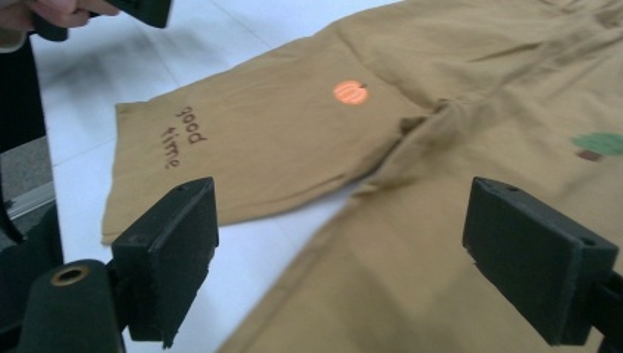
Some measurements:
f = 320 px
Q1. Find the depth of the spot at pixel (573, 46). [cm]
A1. 26

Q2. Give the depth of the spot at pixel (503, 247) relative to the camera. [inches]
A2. 3

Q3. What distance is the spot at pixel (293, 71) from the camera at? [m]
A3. 0.28

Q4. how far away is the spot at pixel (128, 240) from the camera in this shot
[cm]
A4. 6

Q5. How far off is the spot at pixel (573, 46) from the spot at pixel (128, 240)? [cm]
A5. 34

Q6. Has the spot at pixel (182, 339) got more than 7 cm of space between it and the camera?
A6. yep

